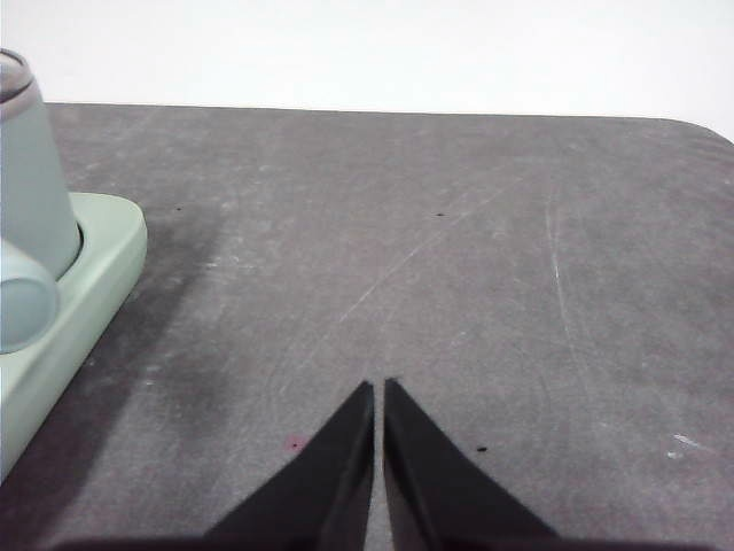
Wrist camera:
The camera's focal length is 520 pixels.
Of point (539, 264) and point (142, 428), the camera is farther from point (539, 264).
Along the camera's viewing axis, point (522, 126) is 66.8 cm out.
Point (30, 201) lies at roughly 23.8 cm from the camera.
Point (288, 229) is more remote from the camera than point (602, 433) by 16.2 cm.
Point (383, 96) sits 69.0 cm from the camera.
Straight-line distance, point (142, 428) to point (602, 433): 23.0 cm.
